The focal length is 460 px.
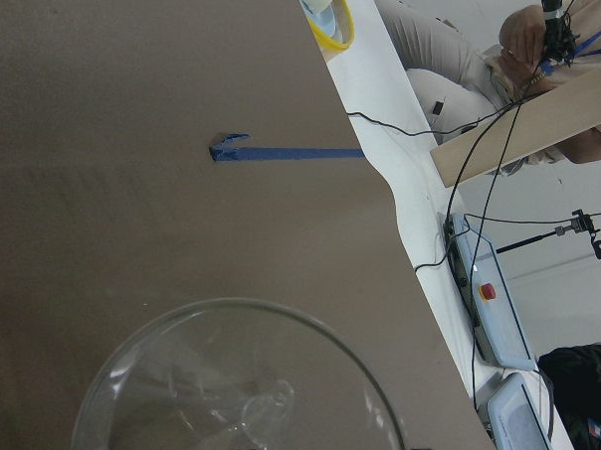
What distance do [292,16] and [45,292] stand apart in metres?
0.374

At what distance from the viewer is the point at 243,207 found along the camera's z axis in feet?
0.952

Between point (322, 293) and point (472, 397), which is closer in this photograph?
point (322, 293)

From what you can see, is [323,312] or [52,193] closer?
[52,193]

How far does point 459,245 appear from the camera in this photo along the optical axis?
2.796ft

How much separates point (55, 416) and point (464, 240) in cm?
80.5

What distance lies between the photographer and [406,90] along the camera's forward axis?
108.0 centimetres

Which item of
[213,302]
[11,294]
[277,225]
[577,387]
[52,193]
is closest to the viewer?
[11,294]

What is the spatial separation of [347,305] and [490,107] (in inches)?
46.16

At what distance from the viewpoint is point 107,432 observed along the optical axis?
178 millimetres

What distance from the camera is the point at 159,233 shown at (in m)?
0.232

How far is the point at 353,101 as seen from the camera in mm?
800

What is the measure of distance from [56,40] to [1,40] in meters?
0.028

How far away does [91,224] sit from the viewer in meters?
0.204

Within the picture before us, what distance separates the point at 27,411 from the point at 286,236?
0.607 feet

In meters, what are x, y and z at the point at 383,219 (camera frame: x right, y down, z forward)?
(0.080, -0.006, 0.446)

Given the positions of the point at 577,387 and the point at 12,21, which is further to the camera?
the point at 577,387

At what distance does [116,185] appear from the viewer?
8.77 inches

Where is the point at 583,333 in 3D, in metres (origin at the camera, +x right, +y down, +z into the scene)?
(1.246, 0.478, 2.028)

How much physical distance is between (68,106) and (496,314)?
0.810m

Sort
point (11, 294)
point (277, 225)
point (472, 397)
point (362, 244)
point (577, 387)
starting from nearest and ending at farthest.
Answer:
point (11, 294), point (277, 225), point (362, 244), point (472, 397), point (577, 387)

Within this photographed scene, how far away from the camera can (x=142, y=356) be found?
0.197m

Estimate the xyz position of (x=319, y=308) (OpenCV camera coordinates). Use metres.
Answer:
(0.013, 0.056, 0.312)
